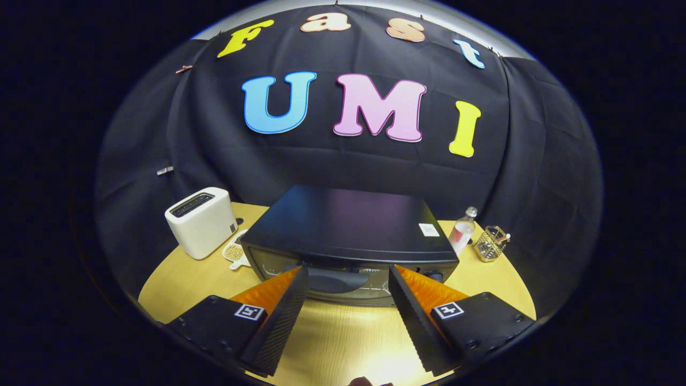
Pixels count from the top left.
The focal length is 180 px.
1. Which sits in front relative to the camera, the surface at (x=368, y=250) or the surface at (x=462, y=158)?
the surface at (x=368, y=250)
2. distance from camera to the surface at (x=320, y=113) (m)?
0.588 m
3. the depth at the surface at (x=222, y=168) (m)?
0.654 m
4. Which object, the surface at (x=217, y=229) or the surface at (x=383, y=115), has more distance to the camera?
the surface at (x=383, y=115)
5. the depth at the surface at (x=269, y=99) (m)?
0.544 m
